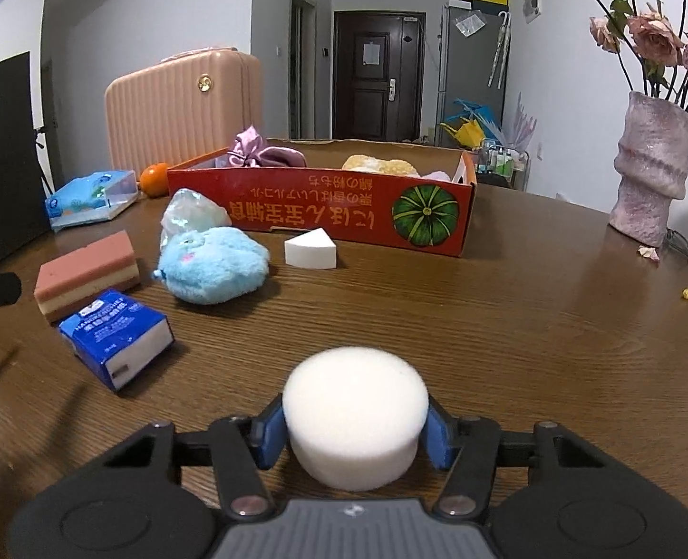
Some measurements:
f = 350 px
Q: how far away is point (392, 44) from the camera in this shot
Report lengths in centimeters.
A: around 390 cm
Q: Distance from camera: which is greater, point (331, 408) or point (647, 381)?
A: point (647, 381)
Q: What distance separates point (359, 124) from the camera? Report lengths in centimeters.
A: around 455 cm
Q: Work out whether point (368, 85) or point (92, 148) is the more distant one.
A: point (368, 85)
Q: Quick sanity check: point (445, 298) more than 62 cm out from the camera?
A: nope
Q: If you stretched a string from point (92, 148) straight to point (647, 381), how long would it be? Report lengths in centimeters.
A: around 437 cm
